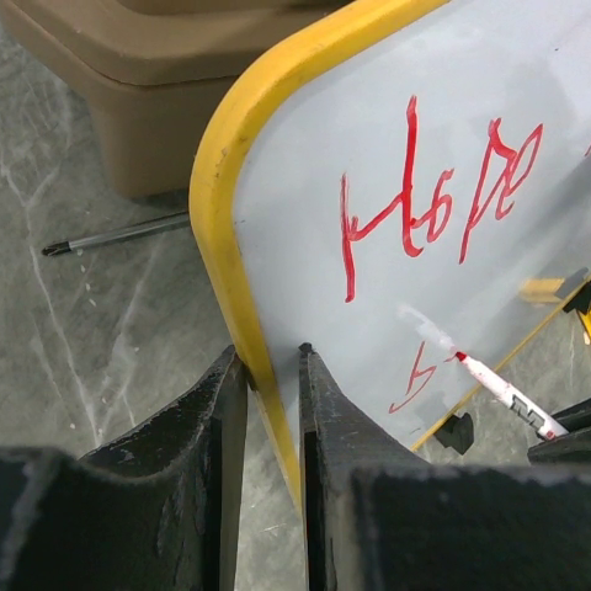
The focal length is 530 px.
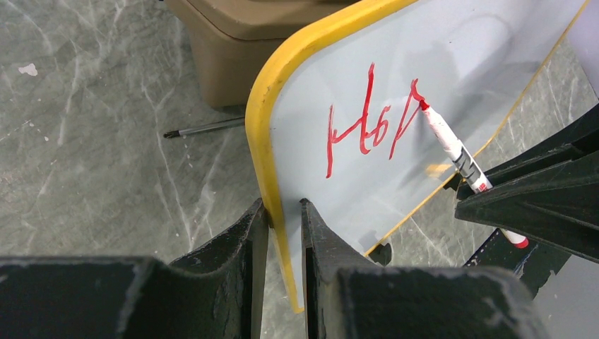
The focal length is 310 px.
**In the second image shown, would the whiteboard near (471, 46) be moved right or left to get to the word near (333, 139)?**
Left.

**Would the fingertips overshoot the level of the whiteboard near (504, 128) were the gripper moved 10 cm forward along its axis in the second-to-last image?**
Yep.

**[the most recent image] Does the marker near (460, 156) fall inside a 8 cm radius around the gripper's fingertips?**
Nope.

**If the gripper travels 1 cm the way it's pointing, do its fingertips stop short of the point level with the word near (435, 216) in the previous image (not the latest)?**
Yep.

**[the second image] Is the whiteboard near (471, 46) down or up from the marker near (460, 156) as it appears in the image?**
Up.

